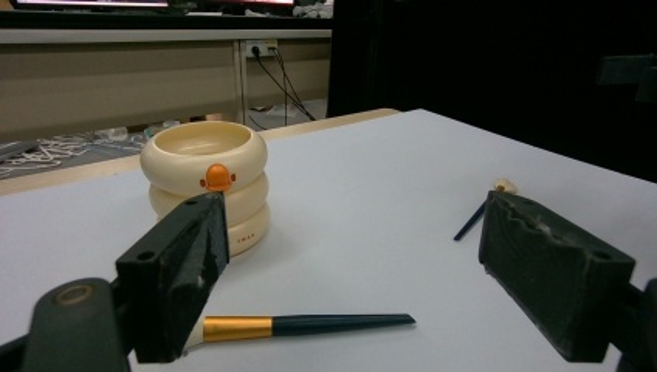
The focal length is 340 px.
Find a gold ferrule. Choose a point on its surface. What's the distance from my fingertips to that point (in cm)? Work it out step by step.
Where the fingertips would meet: pixel (357, 208), depth ≈ 11.4 cm
Gold ferrule: pixel (225, 329), depth ≈ 22.4 cm
Ahead = object depth − fingertip depth = 22.4 − 11.4 = 11.0 cm
Right of the fingertips ≈ -7.8 cm
Down from the fingertips ≈ 8.8 cm
Straight-line distance = √(ahead² + right² + down²) = √(11.0² + (-7.8)² + 8.8²) = 16.1 cm
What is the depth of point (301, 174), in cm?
44.7
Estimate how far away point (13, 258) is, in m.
0.280
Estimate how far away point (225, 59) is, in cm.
162.5
